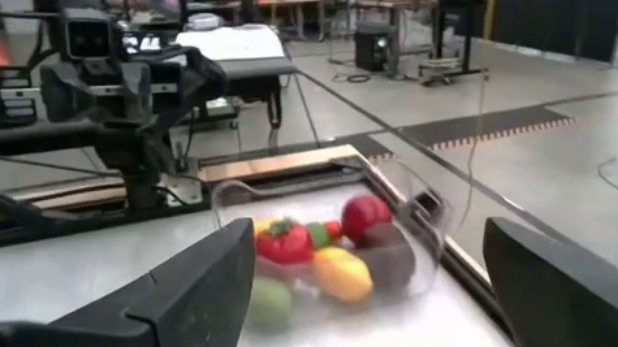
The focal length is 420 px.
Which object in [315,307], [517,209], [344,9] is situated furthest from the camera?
[344,9]

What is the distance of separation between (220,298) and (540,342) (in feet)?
0.21

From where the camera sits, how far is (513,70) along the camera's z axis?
476.3cm

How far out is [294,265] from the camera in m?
0.46

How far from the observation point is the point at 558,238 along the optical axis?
1.93m

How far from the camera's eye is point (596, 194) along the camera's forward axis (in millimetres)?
2253

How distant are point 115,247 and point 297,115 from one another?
306.5 centimetres

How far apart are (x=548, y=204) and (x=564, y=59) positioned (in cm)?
370.3

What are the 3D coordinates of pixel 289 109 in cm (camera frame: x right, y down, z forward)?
(-16.8, -56.5, 376.0)

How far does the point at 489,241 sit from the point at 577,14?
18.683 ft

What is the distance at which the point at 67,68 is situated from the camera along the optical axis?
43.4cm

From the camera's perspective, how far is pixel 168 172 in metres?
0.68

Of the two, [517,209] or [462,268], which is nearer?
[462,268]

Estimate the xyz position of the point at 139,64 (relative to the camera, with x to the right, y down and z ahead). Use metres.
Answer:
(-0.185, -0.120, 0.470)

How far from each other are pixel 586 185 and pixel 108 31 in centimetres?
262.0

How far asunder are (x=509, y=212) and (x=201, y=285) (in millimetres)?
2321

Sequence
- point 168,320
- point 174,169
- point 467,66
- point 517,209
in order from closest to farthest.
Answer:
point 168,320 < point 174,169 < point 517,209 < point 467,66

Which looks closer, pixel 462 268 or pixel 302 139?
pixel 462 268

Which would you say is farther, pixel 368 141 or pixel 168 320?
pixel 368 141

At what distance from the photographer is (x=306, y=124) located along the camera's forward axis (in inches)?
134.31

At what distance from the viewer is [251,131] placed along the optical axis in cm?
315.1

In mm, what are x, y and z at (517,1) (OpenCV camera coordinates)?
(2586, -2134, 5071)

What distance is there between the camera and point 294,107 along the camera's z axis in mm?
3792
